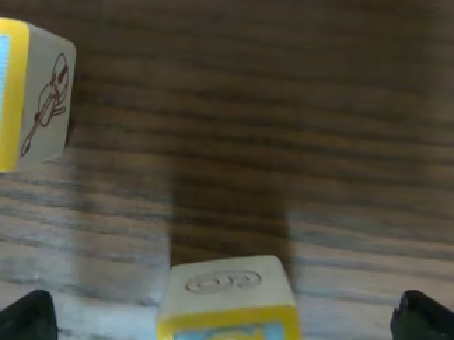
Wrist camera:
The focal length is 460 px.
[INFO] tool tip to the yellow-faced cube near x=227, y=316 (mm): 4
